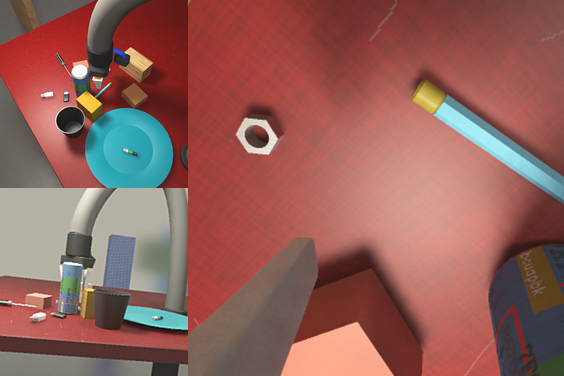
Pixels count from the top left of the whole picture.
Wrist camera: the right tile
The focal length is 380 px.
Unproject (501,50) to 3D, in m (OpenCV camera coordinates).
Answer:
(0.043, -0.047, 0.125)

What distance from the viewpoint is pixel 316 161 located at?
0.154m

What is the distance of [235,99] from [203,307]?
0.102m

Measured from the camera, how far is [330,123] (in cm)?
14.6

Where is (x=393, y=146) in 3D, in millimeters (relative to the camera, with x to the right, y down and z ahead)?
(7, -16, 146)

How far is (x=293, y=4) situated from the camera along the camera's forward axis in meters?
0.131

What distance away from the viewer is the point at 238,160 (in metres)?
0.159

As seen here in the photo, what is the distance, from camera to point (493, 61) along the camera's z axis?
12.7 centimetres

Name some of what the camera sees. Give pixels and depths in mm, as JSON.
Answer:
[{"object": "nut", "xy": [253, 141], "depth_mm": 151}, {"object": "pencil", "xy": [508, 151], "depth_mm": 131}, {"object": "block", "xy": [350, 362], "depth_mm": 151}]

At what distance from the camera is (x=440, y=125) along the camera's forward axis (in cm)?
13.9

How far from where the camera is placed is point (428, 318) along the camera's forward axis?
0.178 meters

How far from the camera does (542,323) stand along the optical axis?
116mm
